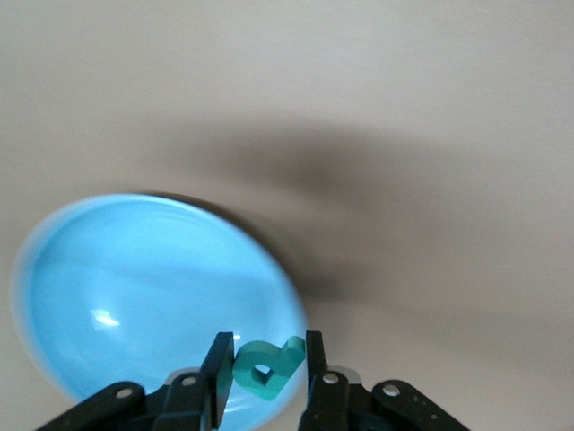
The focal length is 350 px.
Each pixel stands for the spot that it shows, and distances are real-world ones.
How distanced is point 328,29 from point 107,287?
8.85 inches

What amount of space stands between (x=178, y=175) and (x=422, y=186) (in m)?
0.151

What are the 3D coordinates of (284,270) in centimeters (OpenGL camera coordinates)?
(-0.3, -3.5, -23.6)

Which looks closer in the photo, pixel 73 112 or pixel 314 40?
pixel 314 40

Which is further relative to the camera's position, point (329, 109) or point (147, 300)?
point (147, 300)

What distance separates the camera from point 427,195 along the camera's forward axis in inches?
8.21

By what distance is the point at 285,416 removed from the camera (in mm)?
283

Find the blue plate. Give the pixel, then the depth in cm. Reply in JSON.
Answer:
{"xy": [134, 288], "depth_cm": 24.9}

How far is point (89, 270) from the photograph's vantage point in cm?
24.5

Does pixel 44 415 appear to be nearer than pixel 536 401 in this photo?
No

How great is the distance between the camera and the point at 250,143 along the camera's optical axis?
20.9 centimetres

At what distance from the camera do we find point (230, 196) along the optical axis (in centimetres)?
22.2

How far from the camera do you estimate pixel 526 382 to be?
0.815ft

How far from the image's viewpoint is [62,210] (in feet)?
0.780

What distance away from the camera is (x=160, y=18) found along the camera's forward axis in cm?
19.0

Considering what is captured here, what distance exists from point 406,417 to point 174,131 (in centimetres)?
18.9

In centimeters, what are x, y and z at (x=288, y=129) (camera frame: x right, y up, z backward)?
(-0.1, 5.3, -20.4)

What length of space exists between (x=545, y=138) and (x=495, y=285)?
9.4 centimetres
